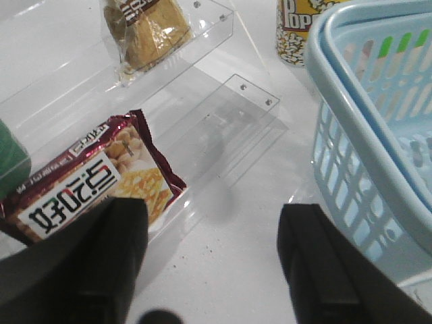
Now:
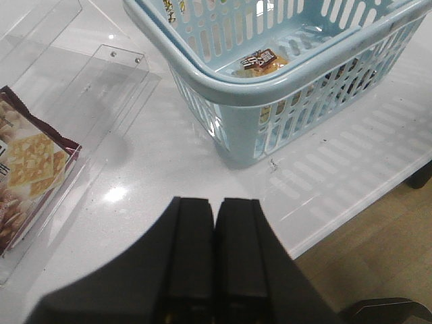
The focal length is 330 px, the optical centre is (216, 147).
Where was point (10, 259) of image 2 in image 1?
hidden
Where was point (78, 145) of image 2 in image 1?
[186, 186]
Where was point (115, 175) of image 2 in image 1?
[213, 233]
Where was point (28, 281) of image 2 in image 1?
out of view
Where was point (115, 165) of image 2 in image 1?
[215, 220]
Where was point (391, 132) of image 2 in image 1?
out of view
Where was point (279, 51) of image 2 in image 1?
out of view
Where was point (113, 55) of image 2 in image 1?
[243, 88]
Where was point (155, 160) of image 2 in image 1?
[263, 232]
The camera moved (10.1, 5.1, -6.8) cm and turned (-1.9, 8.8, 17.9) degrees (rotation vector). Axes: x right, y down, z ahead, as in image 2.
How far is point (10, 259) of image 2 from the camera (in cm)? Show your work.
Match in image 1: hidden, so can't triangulate
Estimated depth ~ 38.2 cm
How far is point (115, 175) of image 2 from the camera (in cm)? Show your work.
Match in image 1: (213, 233)
Lens distortion: small
Without the rotation = (213, 233) rotated by (1.9, -8.8, -17.9) degrees = (188, 227)
Disparity in x = 188 - 115 = 73 px
Pixels from centre = 188 - 216 = -28 px
Depth = (focal length * move right - pixels from centre * move ahead) / disparity = (330 * 10.1 - (-28) * (-6.8)) / 73 = (3333 - 190.4) / 73 = 3142.6 / 73 = 43.0 cm
